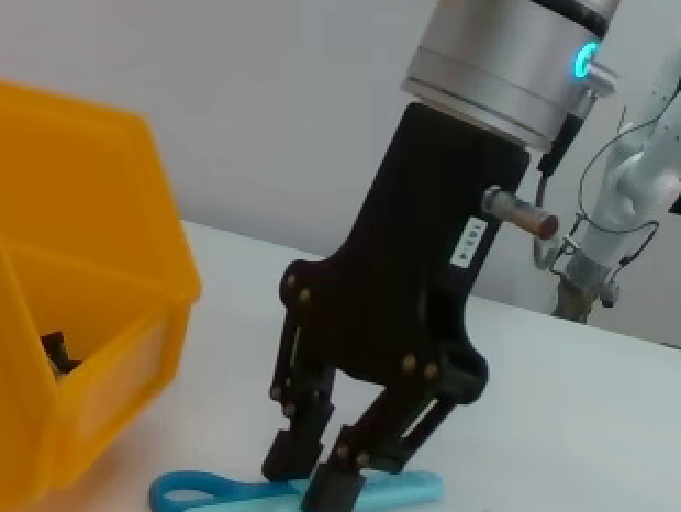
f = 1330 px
depth at the spot at (242, 23) - 80.6 cm
distance from camera to the spot at (183, 249) - 50.1 cm
the spot at (418, 464) observed depth - 54.3 cm
measured distance the spot at (196, 387) to the spot at (418, 464) - 10.0 cm
Euclidean distance the spot at (638, 427) to the spot at (209, 238) - 27.5 cm
lens-to-spot at (196, 387) distance - 56.8 cm
straight-line distance the spot at (242, 23) to the spot at (183, 249) - 33.5 cm
